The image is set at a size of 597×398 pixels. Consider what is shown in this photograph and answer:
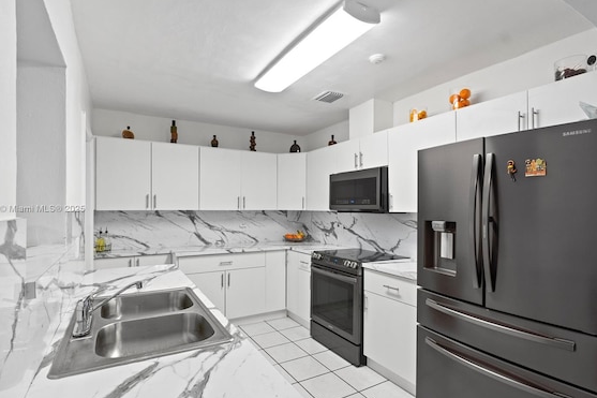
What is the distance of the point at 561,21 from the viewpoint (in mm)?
2047

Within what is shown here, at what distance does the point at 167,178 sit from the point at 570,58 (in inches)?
142

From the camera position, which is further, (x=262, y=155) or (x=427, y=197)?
(x=262, y=155)

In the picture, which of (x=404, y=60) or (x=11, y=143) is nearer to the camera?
(x=11, y=143)

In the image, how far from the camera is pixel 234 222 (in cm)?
453

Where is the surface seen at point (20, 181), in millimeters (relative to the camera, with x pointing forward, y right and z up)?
(1188, -1010, 61)

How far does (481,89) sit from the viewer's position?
268 cm

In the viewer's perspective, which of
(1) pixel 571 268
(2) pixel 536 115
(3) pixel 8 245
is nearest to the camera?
(3) pixel 8 245

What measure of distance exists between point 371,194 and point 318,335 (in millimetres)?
1537

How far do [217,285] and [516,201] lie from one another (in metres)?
3.04

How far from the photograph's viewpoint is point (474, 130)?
7.79 feet

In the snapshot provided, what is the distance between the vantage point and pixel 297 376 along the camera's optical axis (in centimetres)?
269

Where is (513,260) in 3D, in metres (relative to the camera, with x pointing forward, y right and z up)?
(1.64, 1.05, -0.30)

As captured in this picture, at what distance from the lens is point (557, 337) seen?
1485 mm

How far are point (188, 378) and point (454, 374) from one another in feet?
5.30

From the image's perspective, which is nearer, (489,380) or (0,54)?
(0,54)

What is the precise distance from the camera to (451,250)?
6.69 feet

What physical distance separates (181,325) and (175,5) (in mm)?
1703

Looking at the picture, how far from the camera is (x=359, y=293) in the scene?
9.42ft

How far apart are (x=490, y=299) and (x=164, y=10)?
7.79 ft

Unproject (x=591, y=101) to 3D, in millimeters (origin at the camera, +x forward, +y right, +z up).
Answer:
(1822, 1551, 515)

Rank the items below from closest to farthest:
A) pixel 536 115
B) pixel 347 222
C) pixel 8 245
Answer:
pixel 8 245, pixel 536 115, pixel 347 222

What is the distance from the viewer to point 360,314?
2870 millimetres
